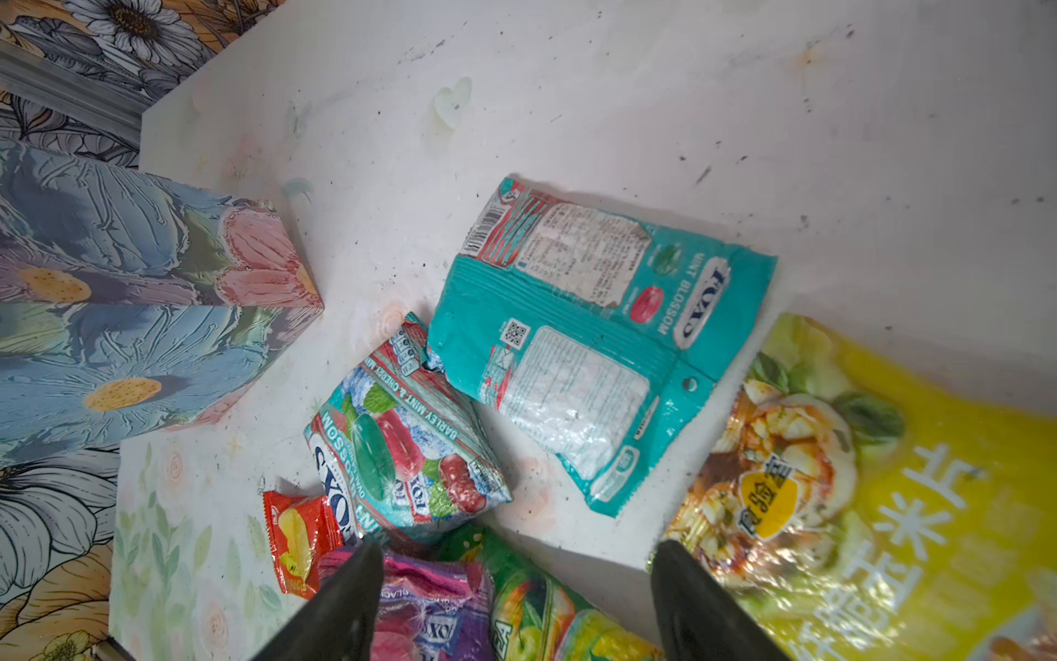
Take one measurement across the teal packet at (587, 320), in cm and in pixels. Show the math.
Real size ≈ 15.0 cm
Opposite edges: (464, 240), (706, 398)
Apparent size = √((706 - 464)² + (398 - 240)²) = 289 px
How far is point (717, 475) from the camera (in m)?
0.163
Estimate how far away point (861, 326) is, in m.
0.154
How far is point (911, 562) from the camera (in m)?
0.119
